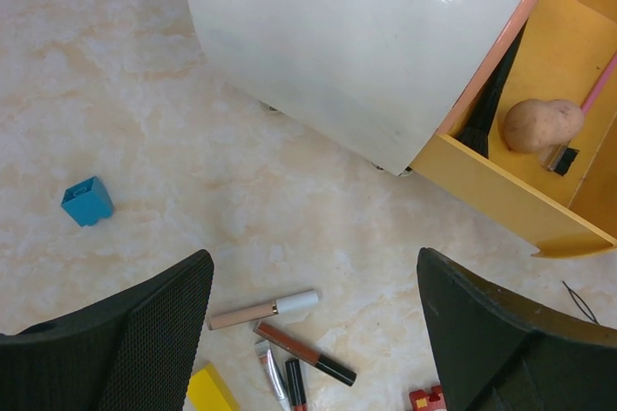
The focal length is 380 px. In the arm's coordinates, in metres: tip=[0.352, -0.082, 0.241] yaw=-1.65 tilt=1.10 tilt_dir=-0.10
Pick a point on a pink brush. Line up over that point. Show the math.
Pink brush: at (600, 84)
Going straight down, the gripper lands at: (306, 280)
Error right in the picture ≈ 0.231 m
Error up in the picture ≈ 0.149 m
Picture right, in the arm's axes = (cos(yaw), sin(yaw)) = (cos(-1.65), sin(-1.65)) = (-0.079, -0.997)
Picture up, in the arm's axes = (-sin(yaw), cos(yaw)) = (0.997, -0.079)
Move = error right × picture right + error up × picture up = 0.231 × (-0.079, -0.997) + 0.149 × (0.997, -0.079) = (0.130, -0.242) m
Target = tip + move = (0.352, -0.082) + (0.130, -0.242) = (0.482, -0.324) m
Length of the move = √(0.130² + (-0.242)²) = 0.275 m
Lined up before the move (within 0.02 m)? 0.275 ≥ 0.02, so no
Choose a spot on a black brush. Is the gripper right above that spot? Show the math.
Black brush: at (476, 130)
Going straight down, the gripper lands at: (306, 280)
Error right in the picture ≈ 0.124 m
Error up in the picture ≈ 0.105 m
Picture right, in the arm's axes = (cos(yaw), sin(yaw)) = (cos(-1.65), sin(-1.65)) = (-0.079, -0.997)
Picture up, in the arm's axes = (-sin(yaw), cos(yaw)) = (0.997, -0.079)
Move = error right × picture right + error up × picture up = 0.124 × (-0.079, -0.997) + 0.105 × (0.997, -0.079) = (0.095, -0.132) m
Target = tip + move = (0.352, -0.082) + (0.095, -0.132) = (0.447, -0.214) m
Length of the move = √(0.095² + (-0.132)²) = 0.163 m
Lined up (within 0.02 m)? 0.163 ≥ 0.02, so no
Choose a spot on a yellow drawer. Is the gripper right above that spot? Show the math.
Yellow drawer: at (605, 195)
Going straight down, the gripper lands at: (306, 280)
Error right in the picture ≈ 0.201 m
Error up in the picture ≈ 0.051 m
Picture right, in the arm's axes = (cos(yaw), sin(yaw)) = (cos(-1.65), sin(-1.65)) = (-0.079, -0.997)
Picture up, in the arm's axes = (-sin(yaw), cos(yaw)) = (0.997, -0.079)
Move = error right × picture right + error up × picture up = 0.201 × (-0.079, -0.997) + 0.051 × (0.997, -0.079) = (0.035, -0.204) m
Target = tip + move = (0.352, -0.082) + (0.035, -0.204) = (0.387, -0.286) m
Length of the move = √(0.035² + (-0.204)²) = 0.207 m
Lined up (within 0.02 m)? 0.207 ≥ 0.02, so no
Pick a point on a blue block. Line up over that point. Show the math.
Blue block: at (86, 205)
Going straight down, the gripper lands at: (306, 280)
Error right in the picture ≈ -0.205 m
Error up in the picture ≈ 0.066 m
Picture right, in the arm's axes = (cos(yaw), sin(yaw)) = (cos(-1.65), sin(-1.65)) = (-0.079, -0.997)
Picture up, in the arm's axes = (-sin(yaw), cos(yaw)) = (0.997, -0.079)
Move = error right × picture right + error up × picture up = -0.205 × (-0.079, -0.997) + 0.066 × (0.997, -0.079) = (0.082, 0.199) m
Target = tip + move = (0.352, -0.082) + (0.082, 0.199) = (0.434, 0.117) m
Length of the move = √(0.082² + 0.199²) = 0.215 m
Lined up before the move (within 0.02 m)? 0.215 ≥ 0.02, so no
